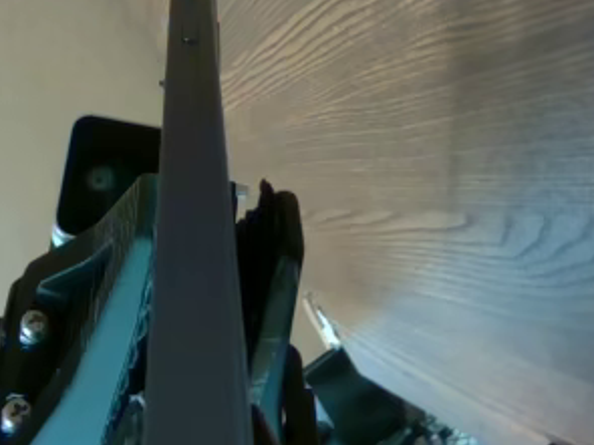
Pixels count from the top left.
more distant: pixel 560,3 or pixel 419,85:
pixel 419,85
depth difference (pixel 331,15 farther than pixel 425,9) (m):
0.079
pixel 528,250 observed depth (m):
0.390
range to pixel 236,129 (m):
0.721
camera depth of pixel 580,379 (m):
0.428
